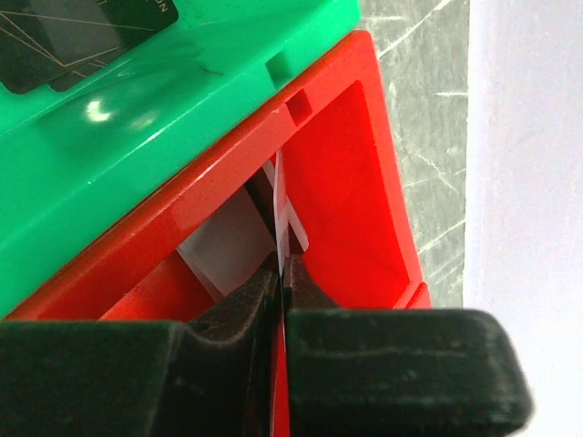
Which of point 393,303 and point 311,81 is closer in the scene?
point 311,81

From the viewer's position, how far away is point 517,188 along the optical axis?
0.389m

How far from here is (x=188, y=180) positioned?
73 mm

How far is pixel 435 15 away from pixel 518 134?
0.164 meters

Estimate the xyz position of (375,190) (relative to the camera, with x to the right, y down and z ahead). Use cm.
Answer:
(2.9, -0.9, 13.4)

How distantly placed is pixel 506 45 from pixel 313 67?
32.3 centimetres

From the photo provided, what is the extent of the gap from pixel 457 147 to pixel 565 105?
9.5 cm

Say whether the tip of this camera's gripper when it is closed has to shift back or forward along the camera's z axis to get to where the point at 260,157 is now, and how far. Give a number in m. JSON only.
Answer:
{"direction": "back", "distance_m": 0.066}

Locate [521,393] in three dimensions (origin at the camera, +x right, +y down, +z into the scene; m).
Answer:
(0.019, 0.015, 0.030)

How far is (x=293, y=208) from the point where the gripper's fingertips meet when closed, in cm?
4.3

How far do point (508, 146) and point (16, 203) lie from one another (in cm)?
41.7

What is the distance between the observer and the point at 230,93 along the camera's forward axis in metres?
0.075

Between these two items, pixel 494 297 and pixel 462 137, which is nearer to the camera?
pixel 462 137

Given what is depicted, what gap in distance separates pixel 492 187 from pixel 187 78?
1.346ft

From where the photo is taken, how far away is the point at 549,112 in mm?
330

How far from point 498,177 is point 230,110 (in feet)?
1.318

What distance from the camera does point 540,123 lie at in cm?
34.0

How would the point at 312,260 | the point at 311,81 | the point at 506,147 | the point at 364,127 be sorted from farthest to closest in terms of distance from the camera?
1. the point at 506,147
2. the point at 312,260
3. the point at 364,127
4. the point at 311,81

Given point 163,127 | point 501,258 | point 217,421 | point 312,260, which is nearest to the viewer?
point 217,421

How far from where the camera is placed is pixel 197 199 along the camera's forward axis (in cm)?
7.4

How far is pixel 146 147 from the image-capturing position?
0.066 m

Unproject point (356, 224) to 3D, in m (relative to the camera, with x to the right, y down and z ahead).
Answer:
(0.026, 0.004, 0.159)

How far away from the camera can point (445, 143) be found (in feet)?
1.103

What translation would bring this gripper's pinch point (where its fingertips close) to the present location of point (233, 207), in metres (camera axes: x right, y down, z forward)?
(-0.025, -0.021, 0.006)

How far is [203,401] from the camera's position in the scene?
40mm

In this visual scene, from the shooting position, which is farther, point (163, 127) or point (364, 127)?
point (364, 127)

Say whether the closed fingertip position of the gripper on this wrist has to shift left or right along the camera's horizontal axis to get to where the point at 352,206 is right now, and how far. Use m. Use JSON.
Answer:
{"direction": "right", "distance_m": 0.026}
